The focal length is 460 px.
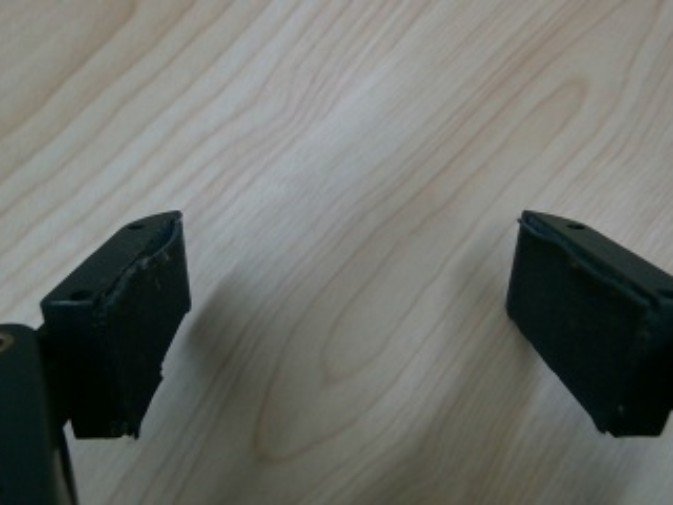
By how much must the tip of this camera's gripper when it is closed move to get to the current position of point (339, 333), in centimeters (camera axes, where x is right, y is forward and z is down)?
(-0.4, 0.6, 1.9)

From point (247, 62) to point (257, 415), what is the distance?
10.9 cm

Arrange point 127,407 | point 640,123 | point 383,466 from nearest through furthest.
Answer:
point 127,407 → point 383,466 → point 640,123

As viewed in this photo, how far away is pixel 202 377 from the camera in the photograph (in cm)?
11.7

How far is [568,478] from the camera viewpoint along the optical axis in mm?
108

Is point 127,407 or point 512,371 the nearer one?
point 127,407

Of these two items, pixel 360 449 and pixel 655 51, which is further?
pixel 655 51

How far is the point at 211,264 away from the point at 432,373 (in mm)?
66

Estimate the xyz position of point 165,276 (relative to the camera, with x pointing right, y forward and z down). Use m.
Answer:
(-0.034, 0.088, 0.005)

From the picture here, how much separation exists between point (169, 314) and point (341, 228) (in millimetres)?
55

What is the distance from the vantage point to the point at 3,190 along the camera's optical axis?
0.449ft

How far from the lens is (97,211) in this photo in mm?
134

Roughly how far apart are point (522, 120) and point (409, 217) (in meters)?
0.046

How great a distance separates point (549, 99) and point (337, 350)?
0.097 metres

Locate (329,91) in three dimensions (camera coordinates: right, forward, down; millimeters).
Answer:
(-2, 142, -50)

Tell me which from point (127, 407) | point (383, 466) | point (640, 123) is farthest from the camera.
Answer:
point (640, 123)

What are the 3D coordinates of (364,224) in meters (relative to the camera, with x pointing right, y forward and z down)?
(0.008, 0.127, -0.008)

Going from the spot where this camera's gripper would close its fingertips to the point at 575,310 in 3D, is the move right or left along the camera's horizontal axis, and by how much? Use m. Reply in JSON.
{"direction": "right", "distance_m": 0.037}

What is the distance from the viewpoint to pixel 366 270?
123 mm

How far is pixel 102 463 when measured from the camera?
0.111 metres

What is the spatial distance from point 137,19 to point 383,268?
122mm

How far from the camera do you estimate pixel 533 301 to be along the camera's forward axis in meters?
0.095

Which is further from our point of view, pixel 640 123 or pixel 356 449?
pixel 640 123

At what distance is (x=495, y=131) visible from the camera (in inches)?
5.33

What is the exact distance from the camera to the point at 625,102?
13.7 centimetres

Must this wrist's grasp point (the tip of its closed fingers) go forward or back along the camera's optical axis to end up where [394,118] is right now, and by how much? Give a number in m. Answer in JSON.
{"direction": "forward", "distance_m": 0.026}

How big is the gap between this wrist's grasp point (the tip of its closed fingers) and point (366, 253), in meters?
0.013
